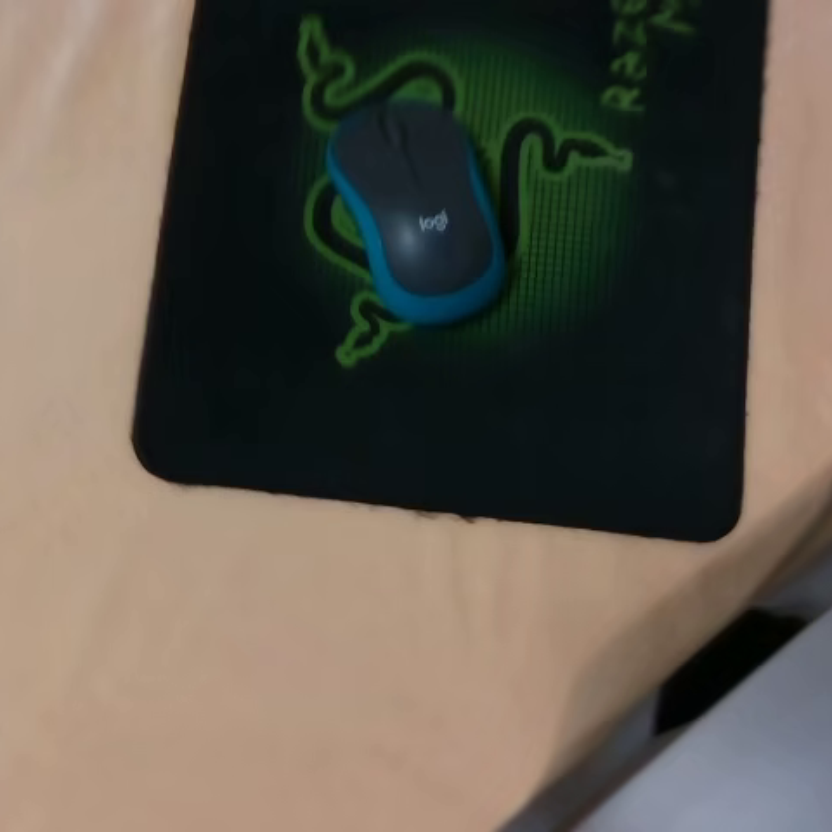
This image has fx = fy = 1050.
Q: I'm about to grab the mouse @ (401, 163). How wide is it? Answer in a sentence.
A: The width across the mouse @ (401, 163) works out to 52 mm.
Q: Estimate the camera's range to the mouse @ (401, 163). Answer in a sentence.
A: Seen from the camera, the mouse @ (401, 163) lies at a depth of 406 mm.
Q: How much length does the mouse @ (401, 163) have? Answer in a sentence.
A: The real-world length of the mouse @ (401, 163) comes to approximately 93 mm.
